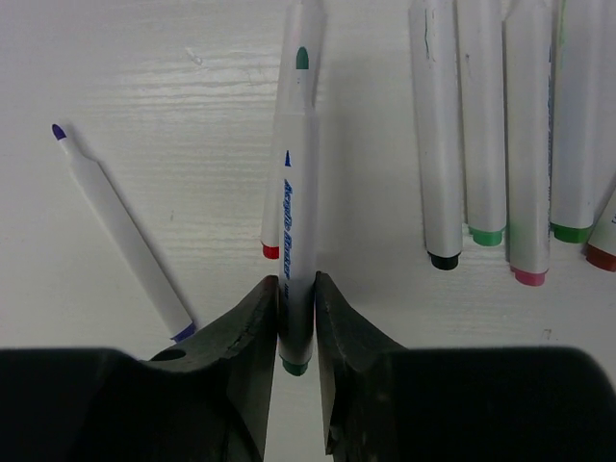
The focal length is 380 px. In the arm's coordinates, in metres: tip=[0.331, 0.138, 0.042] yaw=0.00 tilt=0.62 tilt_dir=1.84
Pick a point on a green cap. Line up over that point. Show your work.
Green cap: at (568, 235)
Where the gripper would land: (296, 283)
Error right in the image ≈ 0.098 m
Error up in the image ≈ 0.021 m
Image right, in the arm's axes = (cos(yaw), sin(yaw)) = (cos(0.00), sin(0.00)) = (1.000, 0.000)
Image up, in the arm's axes = (-sin(yaw), cos(yaw)) = (0.000, 1.000)
Move = error right * image right + error up * image up = 0.098 * (1.000, 0.000) + 0.021 * (0.000, 1.000) = (0.098, 0.021) m
Goal = tip + move = (0.331, 0.138) + (0.098, 0.021) = (0.429, 0.159) m
Distance to move = sqrt(0.098^2 + 0.021^2) = 0.100 m
Lined up before the move (within 0.02 m)? 0.100 >= 0.02, so no
